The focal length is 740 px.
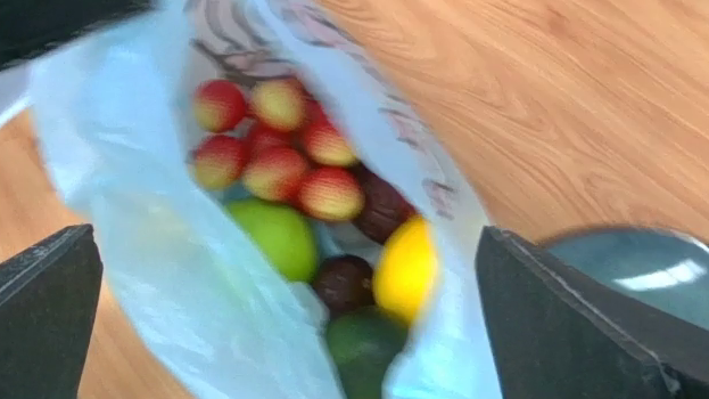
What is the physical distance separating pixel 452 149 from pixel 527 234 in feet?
0.277

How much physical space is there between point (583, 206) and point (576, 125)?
2.54 inches

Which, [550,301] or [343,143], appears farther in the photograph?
[343,143]

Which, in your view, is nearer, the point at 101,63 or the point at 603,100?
the point at 101,63

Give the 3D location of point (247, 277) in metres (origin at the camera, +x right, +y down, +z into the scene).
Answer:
(-0.061, 0.044, 0.414)

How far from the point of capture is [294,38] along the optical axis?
33.7 cm

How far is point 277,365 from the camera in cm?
41.7

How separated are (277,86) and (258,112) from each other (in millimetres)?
21

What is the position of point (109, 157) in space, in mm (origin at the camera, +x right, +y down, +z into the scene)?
(-133, -23, 386)

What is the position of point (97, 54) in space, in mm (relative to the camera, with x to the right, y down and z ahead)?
(-126, -71, 347)

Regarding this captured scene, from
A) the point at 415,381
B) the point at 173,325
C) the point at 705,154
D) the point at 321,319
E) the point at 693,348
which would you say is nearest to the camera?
the point at 693,348

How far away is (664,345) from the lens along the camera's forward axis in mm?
89

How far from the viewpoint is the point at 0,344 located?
0.319ft

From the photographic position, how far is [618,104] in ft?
1.807

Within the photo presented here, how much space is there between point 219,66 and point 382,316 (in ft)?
0.675

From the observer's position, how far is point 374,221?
0.490 m

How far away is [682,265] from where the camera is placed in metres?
0.475

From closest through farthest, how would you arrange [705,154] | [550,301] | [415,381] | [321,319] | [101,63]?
[550,301]
[415,381]
[101,63]
[321,319]
[705,154]

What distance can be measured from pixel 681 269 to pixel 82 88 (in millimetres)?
372

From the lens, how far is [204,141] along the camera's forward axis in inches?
19.42

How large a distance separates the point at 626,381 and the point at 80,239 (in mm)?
96

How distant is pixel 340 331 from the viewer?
1.501ft
